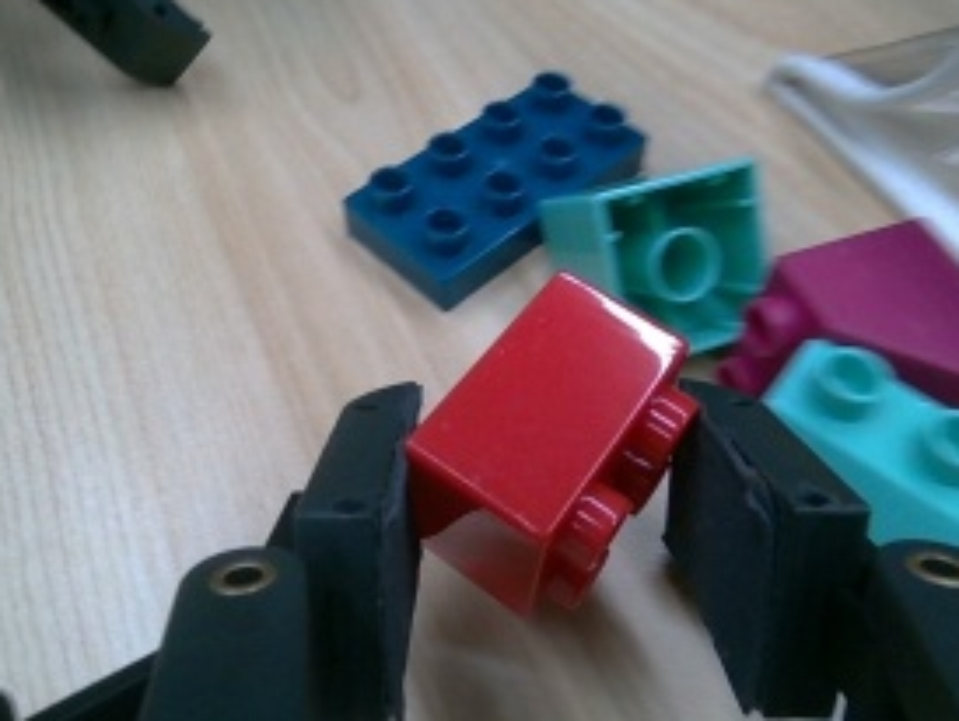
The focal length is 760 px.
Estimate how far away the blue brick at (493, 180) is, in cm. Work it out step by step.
Actual size ≈ 2.9 cm
Edge pixels: (457, 130), (538, 240)
Size in the image = √((538 − 457)² + (240 − 130)²) = 137 px
Distance from the camera = focal length × actual size ÷ size in the image = 760 × 2.9 ÷ 137 = 16.1 cm
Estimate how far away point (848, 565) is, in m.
0.07
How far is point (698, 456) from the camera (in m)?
0.09
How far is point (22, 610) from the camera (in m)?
0.12
